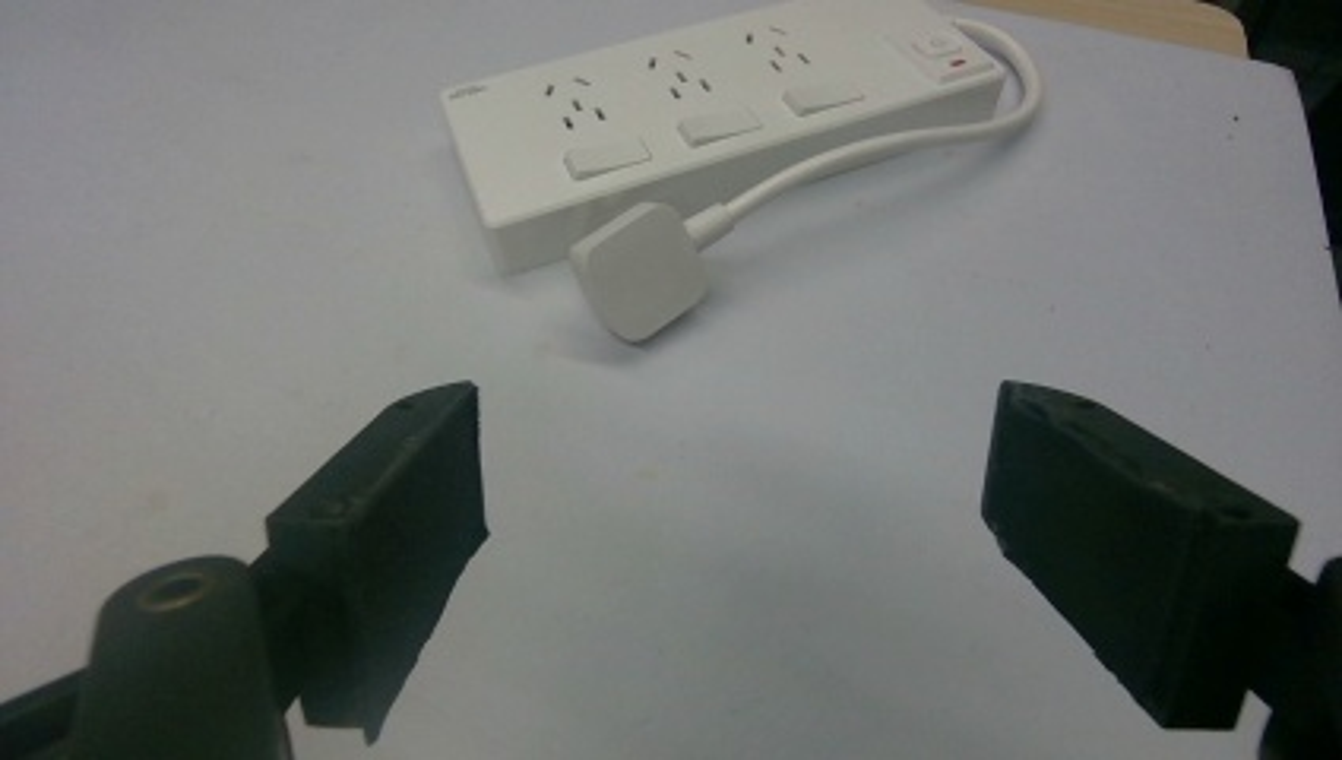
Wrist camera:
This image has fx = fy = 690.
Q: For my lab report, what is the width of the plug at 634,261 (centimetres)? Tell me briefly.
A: From the image, the width of the plug at 634,261 is estimated at 3.8 cm.
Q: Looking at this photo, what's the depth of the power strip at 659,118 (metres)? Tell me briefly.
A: The estimated depth of the power strip at 659,118 from the camera is 0.260 m.
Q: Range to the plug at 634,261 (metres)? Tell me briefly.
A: From the viewpoint of this photo, the plug at 634,261 is 0.213 m away.
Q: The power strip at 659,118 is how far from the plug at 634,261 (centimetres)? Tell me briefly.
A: From the plug at 634,261 to the power strip at 659,118 it is 7.8 cm.
